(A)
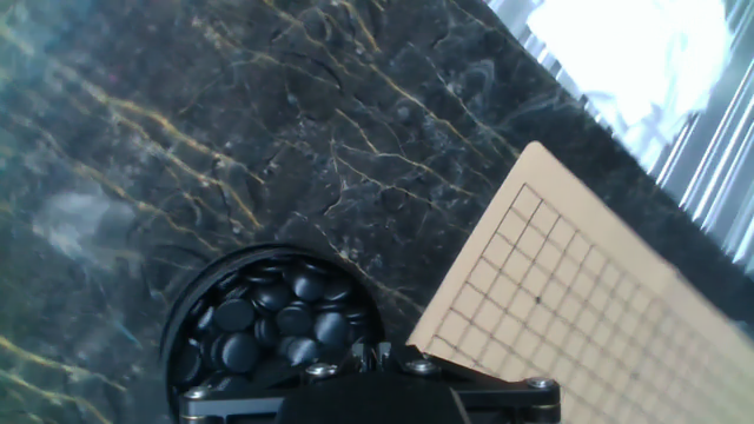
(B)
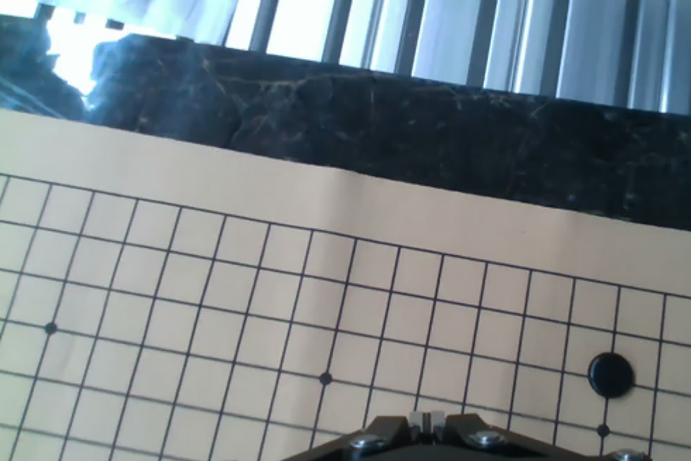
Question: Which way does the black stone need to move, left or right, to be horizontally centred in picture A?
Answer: Right.

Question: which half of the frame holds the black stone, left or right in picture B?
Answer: Right.

